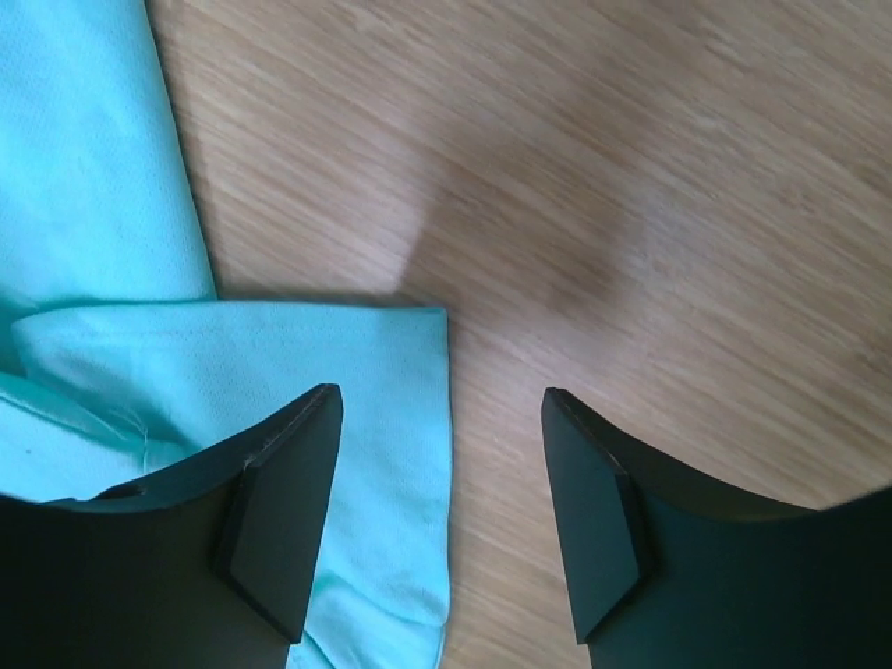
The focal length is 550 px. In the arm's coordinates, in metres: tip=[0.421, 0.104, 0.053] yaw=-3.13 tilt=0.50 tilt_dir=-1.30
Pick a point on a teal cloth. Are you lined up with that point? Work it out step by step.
Teal cloth: pixel (131, 370)
Going straight down, the gripper lands at: (455, 344)
Offset right in the picture ≈ -0.114 m
Offset up in the picture ≈ -0.012 m
Picture right, in the arm's axes = (cos(yaw), sin(yaw)) = (cos(-3.13), sin(-3.13)) = (-1.000, -0.012)
Picture up, in the arm's axes = (-sin(yaw), cos(yaw)) = (0.012, -1.000)
Move = offset right × picture right + offset up × picture up = -0.114 × (-1.000, -0.012) + (-0.012) × (0.012, -1.000) = (0.114, 0.013) m
Goal = tip + move = (0.421, 0.104) + (0.114, 0.013) = (0.535, 0.117) m
Length of the move = √(0.114² + 0.013²) = 0.115 m
Lined up (within 0.02 m)? 0.115 ≥ 0.02, so no
